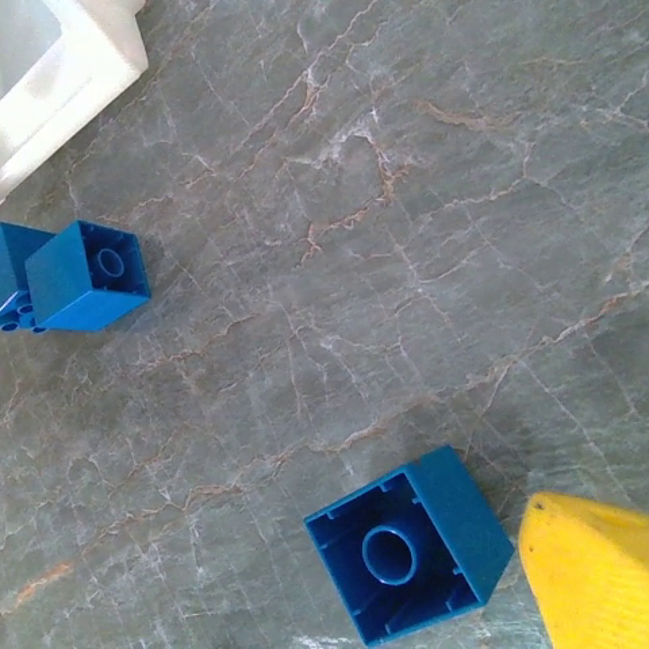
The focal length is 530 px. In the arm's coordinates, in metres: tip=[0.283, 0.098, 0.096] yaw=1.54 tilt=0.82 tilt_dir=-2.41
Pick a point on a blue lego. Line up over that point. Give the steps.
Blue lego: pixel (415, 550)
Going straight down, the gripper lands at: (357, 481)
Error right in the image ~ 0.013 m
Error up in the image ~ -0.015 m
Image right, in the arm's axes = (cos(yaw), sin(yaw)) = (cos(1.54), sin(1.54)) = (0.031, 1.000)
Image up, in the arm's axes = (-sin(yaw), cos(yaw)) = (-1.000, 0.031)
Move = error right * image right + error up * image up = 0.013 * (0.031, 1.000) + (-0.015) * (-1.000, 0.031) = (0.015, 0.013) m
Target = tip + move = (0.283, 0.098) + (0.015, 0.013) = (0.298, 0.111) m
Distance to move = sqrt(0.015**2 + 0.013**2) = 0.01985 m
Already lined up (within 0.02 m)? 0.01985 < 0.02, so yes
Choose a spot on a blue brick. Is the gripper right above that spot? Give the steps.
Blue brick: pixel (0, 276)
Going straight down, the gripper lands at: (357, 481)
Error right in the image ~ -0.175 m
Error up in the image ~ 0.071 m
Image right, in the arm's axes = (cos(yaw), sin(yaw)) = (cos(1.54), sin(1.54)) = (0.031, 1.000)
Image up, in the arm's axes = (-sin(yaw), cos(yaw)) = (-1.000, 0.031)
Move = error right * image right + error up * image up = -0.175 * (0.031, 1.000) + 0.071 * (-1.000, 0.031) = (-0.076, -0.173) m
Target = tip + move = (0.283, 0.098) + (-0.076, -0.173) = (0.207, -0.075) m
Distance to move = sqrt((-0.076)**2 + (-0.173)**2) = 0.189 m
Lined up (within 0.02 m)? 0.189 >= 0.02, so no
